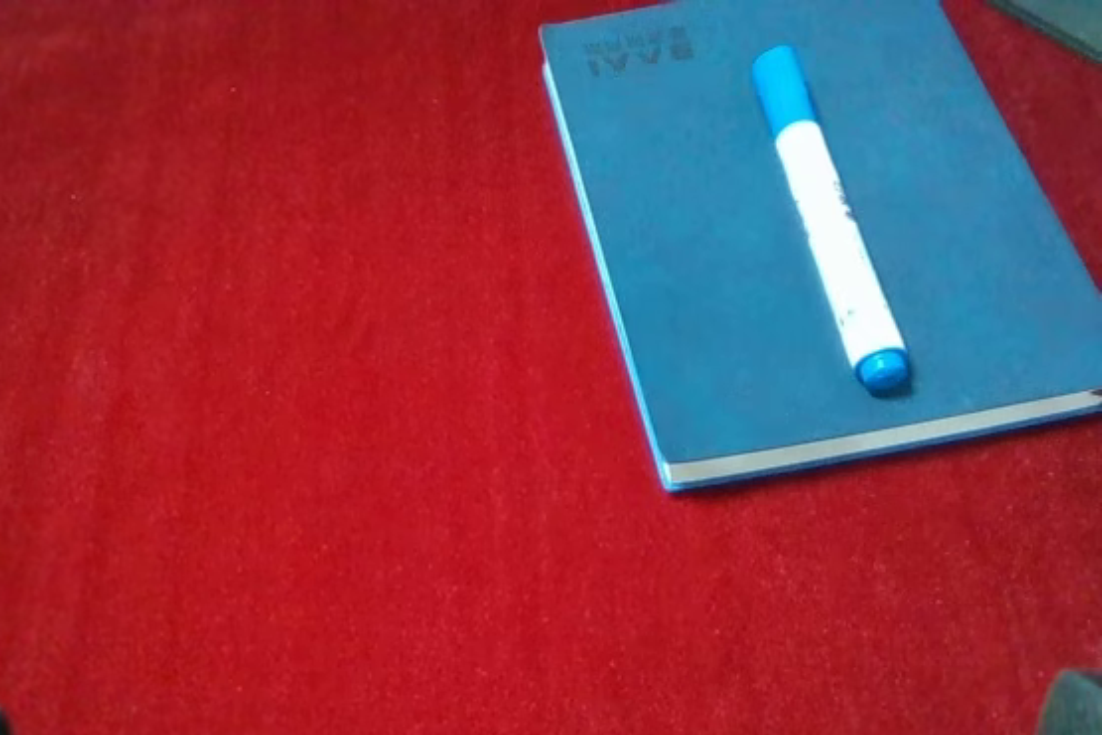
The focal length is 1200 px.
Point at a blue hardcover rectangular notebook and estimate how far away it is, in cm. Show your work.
Pixel: (705, 298)
Endpoints: (597, 262), (1034, 180)
Size in the image = sqrt((1034 - 597)^2 + (262 - 180)^2) = 445 px
Physical size ≈ 15.3 cm
Depth = focal length * physical size / size in the image = 1200 * 15.3 / 445 = 41.3 cm
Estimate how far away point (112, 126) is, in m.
0.48
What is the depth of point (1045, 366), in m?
0.39
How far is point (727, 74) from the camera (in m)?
0.45
